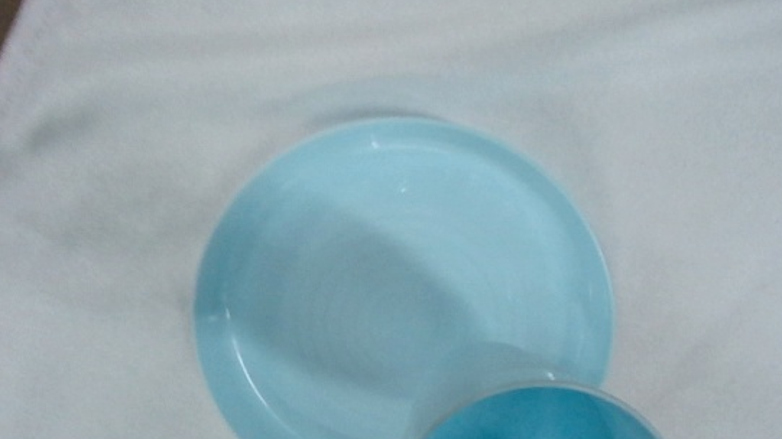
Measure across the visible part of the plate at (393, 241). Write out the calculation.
True size ≈ 18.6 cm
Edges: (206, 378), (572, 205)
Apparent size = sqrt((572 - 206)^2 + (378 - 205)^2) = 405 px
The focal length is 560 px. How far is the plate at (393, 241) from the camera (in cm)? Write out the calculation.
Depth = focal length * true size / apparent size = 560 * 18.6 / 405 = 25.7 cm
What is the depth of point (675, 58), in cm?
22.5
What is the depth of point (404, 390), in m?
0.27
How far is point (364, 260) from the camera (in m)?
0.25
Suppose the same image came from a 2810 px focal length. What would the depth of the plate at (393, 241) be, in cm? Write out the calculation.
Depth = focal length * true size / apparent size = 2810 * 18.6 / 405 = 129.1 cm
